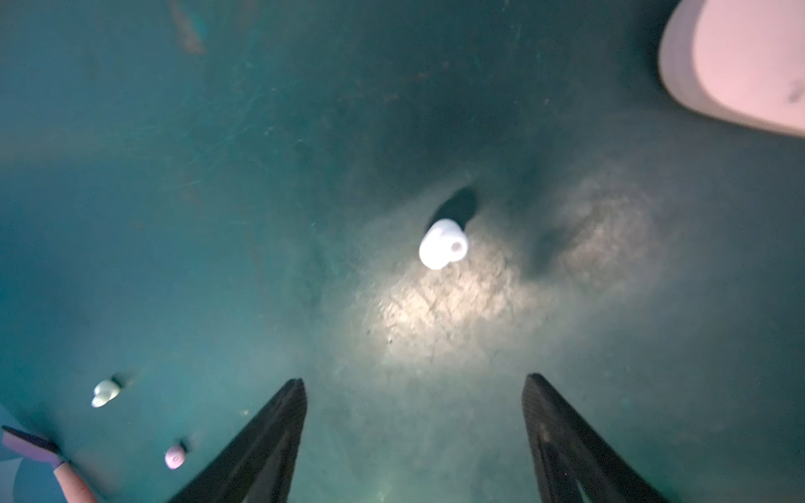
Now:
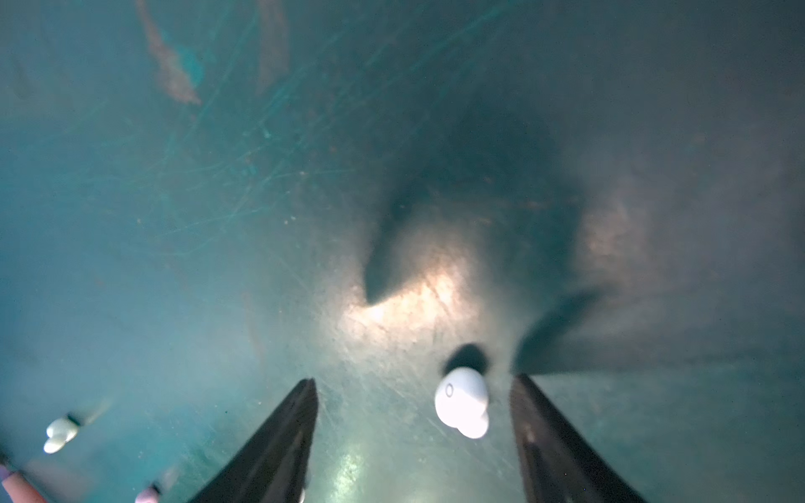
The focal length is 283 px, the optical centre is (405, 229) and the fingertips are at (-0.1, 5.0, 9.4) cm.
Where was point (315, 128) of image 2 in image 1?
[278, 52]
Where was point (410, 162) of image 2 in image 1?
[340, 63]
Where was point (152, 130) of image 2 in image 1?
[175, 81]
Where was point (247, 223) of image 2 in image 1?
[241, 142]
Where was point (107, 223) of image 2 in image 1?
[145, 168]
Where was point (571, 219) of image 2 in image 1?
[447, 80]
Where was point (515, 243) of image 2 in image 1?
[416, 109]
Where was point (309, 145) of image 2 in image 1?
[275, 66]
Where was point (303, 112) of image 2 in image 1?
[270, 42]
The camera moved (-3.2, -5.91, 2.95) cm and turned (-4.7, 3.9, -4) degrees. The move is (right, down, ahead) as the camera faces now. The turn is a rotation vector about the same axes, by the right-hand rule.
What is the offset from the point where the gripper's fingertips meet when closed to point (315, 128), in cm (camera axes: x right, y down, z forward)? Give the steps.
Same point in image 1: (278, 52)
Lens distortion: small, but non-square pixels can throw off triangulation
Estimated depth ~ 8.6 cm
Right of the camera ~ -2.8 cm
Down from the camera ~ -2.9 cm
Offset = (right, down, depth) - fingertips = (-2.8, -2.9, 8.6) - (-0.1, 5.0, 9.4) = (-2.7, -7.9, -0.8) cm
Between the fingers? no
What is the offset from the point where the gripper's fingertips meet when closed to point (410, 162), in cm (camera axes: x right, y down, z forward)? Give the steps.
Same point in image 1: (340, 63)
Lens distortion: small, but non-square pixels can throw off triangulation
Estimated depth ~ 8.2 cm
Right of the camera ~ 0.2 cm
Down from the camera ~ -1.8 cm
Offset = (right, down, depth) - fingertips = (0.2, -1.8, 8.2) - (-0.1, 5.0, 9.4) = (0.3, -6.8, -1.2) cm
Between the fingers? no
